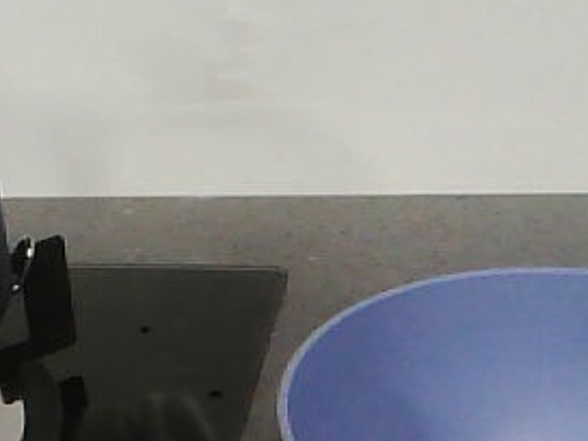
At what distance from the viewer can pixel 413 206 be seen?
59.1 cm

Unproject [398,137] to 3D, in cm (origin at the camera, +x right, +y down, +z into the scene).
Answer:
(5.8, -4.7, 60.6)

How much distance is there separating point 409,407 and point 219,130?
0.987 ft

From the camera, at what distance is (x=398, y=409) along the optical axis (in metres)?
0.343

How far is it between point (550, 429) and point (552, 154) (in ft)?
0.892

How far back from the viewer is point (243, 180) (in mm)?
626

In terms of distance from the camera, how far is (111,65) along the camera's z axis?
604 mm

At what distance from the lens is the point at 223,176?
24.62 inches

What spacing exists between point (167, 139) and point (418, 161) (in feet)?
0.472

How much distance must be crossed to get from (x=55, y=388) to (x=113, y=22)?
25.6 cm

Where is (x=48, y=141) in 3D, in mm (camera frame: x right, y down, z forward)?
(-148, -48, 627)

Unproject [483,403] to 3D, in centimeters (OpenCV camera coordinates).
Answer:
(6.0, 5.9, 35.6)

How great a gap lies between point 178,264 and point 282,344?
0.271 feet

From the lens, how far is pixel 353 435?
323 mm

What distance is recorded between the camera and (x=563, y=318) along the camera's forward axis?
0.352 meters

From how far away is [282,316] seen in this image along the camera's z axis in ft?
1.597

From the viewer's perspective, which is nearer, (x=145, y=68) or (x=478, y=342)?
(x=478, y=342)

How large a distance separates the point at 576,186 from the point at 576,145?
0.024 metres

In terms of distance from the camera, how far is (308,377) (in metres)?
0.308
